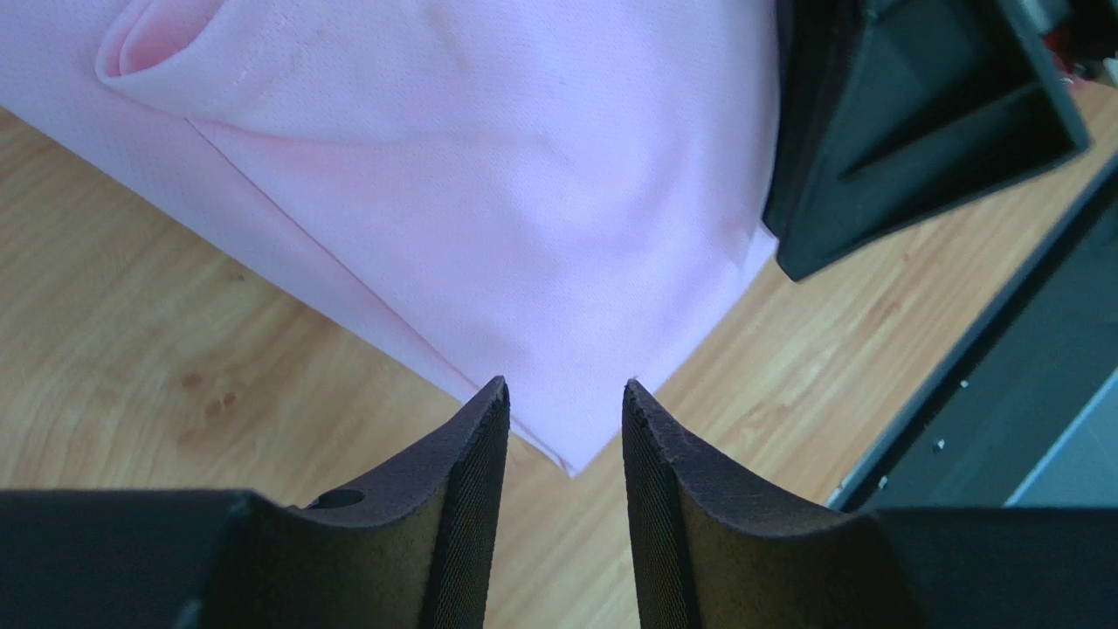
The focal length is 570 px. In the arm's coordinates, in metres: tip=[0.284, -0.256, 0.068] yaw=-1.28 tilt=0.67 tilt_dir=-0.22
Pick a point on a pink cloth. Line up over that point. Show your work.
Pink cloth: pixel (479, 164)
Spot straight below the gripper: (512, 334)
Gap right in the picture ≈ -0.009 m
Gap up in the picture ≈ 0.056 m
Picture right, in the arm's axes = (cos(yaw), sin(yaw)) = (cos(-1.28), sin(-1.28)) = (0.287, -0.958)
Picture up, in the arm's axes = (-sin(yaw), cos(yaw)) = (0.958, 0.287)
Move = gap right × picture right + gap up × picture up = -0.009 × (0.287, -0.958) + 0.056 × (0.958, 0.287) = (0.051, 0.025) m
Goal = tip + move = (0.284, -0.256) + (0.051, 0.025) = (0.335, -0.231) m
Distance to move = √(0.051² + 0.025²) = 0.057 m
Lined up before moving (within 0.02 m)? 0.057 ≥ 0.02, so no
